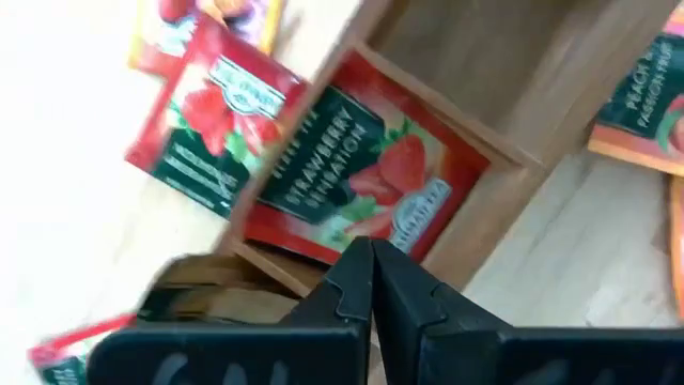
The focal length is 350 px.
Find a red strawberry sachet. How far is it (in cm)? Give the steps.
Location: (210, 134)
Edge pixels: (176, 188), (256, 50)
Size in the image = sqrt((256 - 176)^2 + (188 - 50)^2) = 160 px
Real size: about 7.4 cm
Depth = focal length * real size / size in the image = 350 * 7.4 / 160 = 16.2 cm
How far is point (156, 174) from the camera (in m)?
0.163
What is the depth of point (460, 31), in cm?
14.3
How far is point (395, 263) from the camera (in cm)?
8.5
